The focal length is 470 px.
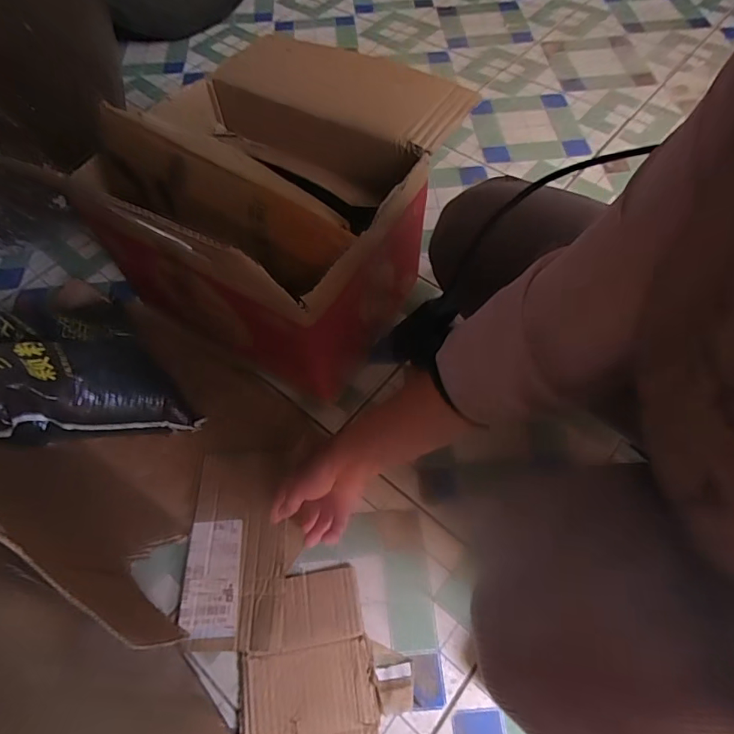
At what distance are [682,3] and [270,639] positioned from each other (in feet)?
4.81

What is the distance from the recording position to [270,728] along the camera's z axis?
489 millimetres

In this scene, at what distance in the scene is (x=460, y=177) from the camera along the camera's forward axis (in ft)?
2.83

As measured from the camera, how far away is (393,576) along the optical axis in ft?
1.84

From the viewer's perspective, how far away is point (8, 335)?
584mm

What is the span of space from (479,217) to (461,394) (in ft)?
0.57

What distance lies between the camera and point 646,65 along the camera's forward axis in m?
0.97

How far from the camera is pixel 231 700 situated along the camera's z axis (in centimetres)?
50.5

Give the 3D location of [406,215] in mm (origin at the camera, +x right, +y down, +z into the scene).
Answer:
(47, -183, 568)

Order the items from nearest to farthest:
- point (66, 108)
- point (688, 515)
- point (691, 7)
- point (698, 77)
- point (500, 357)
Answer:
point (688, 515), point (500, 357), point (66, 108), point (698, 77), point (691, 7)

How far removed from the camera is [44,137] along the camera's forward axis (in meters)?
0.64

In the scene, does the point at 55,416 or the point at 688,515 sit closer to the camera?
the point at 688,515

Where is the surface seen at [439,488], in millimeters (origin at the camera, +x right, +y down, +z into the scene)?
(90, 150, 586)

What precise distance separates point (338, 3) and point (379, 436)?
1.07 meters

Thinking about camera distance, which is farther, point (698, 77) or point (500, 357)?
point (698, 77)

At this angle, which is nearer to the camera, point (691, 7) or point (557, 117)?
point (557, 117)

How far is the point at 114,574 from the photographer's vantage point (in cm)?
41.0

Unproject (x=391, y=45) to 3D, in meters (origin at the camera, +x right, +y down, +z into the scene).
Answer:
(0.054, -0.711, 1.040)

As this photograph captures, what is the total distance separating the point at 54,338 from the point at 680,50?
1263mm

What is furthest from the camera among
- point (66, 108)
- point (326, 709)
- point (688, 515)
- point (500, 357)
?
point (66, 108)

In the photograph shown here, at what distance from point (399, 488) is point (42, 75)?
27.55 inches

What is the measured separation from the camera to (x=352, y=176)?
0.64 meters

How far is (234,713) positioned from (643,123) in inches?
44.33
